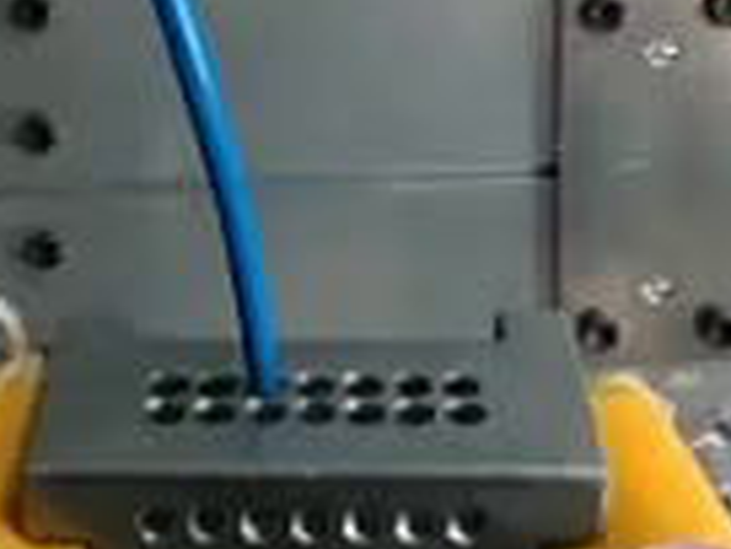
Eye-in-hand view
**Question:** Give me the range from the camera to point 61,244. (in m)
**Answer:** 0.404 metres from the camera.

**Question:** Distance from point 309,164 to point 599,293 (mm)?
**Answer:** About 80 millimetres, straight-line.

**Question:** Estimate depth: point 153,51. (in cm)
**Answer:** Estimated at 39.4 centimetres.

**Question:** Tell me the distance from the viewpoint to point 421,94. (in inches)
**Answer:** It's 15.8 inches away.

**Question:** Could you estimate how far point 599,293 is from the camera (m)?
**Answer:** About 0.411 metres.

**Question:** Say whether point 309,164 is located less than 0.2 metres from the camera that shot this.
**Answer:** No

